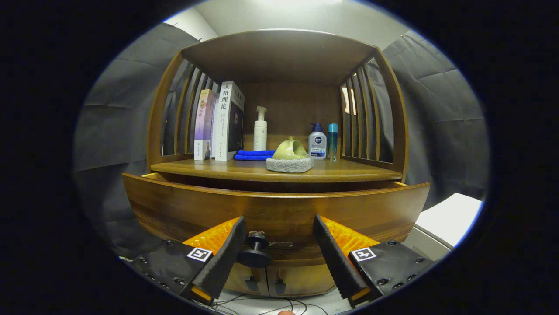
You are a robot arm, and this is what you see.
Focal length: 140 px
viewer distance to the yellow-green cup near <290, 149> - 0.236 meters
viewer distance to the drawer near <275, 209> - 0.140 meters
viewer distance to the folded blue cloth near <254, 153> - 0.399 meters
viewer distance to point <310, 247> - 0.148 meters
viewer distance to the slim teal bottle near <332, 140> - 0.466 meters
